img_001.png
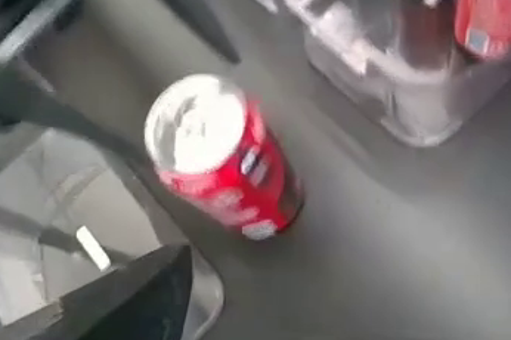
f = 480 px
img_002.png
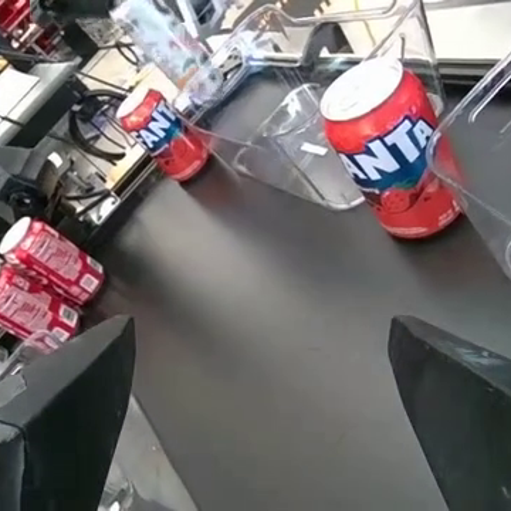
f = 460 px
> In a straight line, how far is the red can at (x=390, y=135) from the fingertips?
0.216 meters
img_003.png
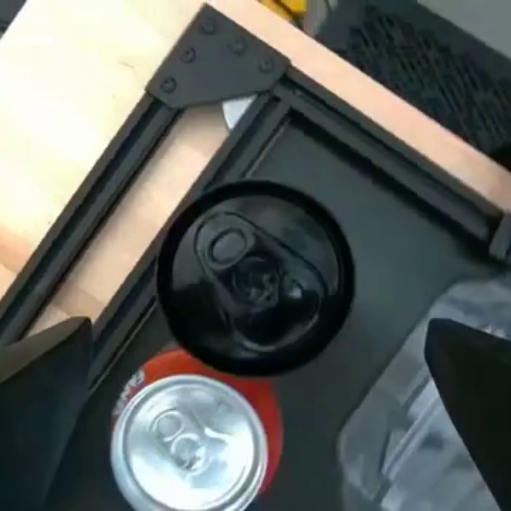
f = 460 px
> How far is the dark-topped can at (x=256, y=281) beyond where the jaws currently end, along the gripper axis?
0.020 meters
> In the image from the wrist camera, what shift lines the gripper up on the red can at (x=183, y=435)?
left by 0.022 meters; down by 0.058 meters
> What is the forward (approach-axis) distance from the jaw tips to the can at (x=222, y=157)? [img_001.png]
0.131 meters
